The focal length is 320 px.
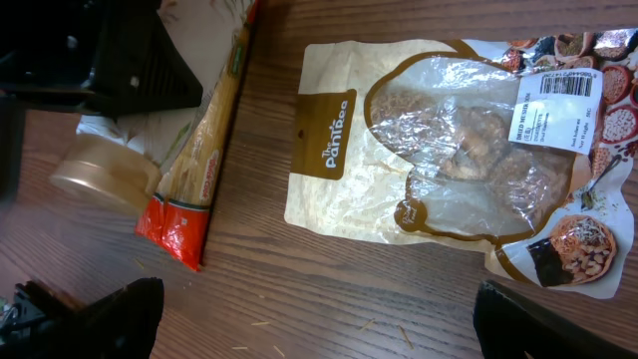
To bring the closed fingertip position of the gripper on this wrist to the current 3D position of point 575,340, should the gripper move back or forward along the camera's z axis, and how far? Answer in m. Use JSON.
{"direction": "back", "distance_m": 0.035}

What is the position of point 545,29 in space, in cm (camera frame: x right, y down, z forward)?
(14.9, -9.7, 20.8)

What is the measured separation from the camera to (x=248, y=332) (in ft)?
1.031

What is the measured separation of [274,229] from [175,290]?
0.153 metres

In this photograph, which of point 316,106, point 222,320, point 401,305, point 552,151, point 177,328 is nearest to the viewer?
point 552,151

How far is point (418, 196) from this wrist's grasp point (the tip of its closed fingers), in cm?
14.4

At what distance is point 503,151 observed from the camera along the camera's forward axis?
19.2 centimetres

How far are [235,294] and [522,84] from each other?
298 mm

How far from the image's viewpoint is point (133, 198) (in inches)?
7.08

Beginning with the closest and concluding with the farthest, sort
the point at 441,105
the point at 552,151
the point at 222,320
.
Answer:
1. the point at 552,151
2. the point at 441,105
3. the point at 222,320

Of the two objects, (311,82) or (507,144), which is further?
(311,82)

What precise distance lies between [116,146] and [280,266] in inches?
6.88

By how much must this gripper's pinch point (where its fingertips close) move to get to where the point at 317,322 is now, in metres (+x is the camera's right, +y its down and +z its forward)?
(0.001, 0.091, 0.186)

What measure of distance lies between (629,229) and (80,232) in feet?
1.851

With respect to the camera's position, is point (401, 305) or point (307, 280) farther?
point (307, 280)

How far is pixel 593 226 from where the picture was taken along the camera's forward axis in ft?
0.542

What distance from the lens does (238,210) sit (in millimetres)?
320

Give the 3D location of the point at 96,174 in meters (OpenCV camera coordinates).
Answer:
(-0.116, -0.002, 0.170)

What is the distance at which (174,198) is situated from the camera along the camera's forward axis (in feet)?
1.031

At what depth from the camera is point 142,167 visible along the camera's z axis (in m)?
0.187

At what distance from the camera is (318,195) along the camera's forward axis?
0.258 m

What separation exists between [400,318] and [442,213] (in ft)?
0.313

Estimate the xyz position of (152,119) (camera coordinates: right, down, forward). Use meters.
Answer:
(-0.096, -0.034, 0.189)

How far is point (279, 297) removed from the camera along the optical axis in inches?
11.75

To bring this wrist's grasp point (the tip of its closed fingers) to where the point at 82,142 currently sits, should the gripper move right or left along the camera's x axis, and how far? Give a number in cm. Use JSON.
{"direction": "left", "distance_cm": 12.8}

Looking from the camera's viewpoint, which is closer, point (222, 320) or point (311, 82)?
point (311, 82)

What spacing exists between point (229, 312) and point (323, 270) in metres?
0.118
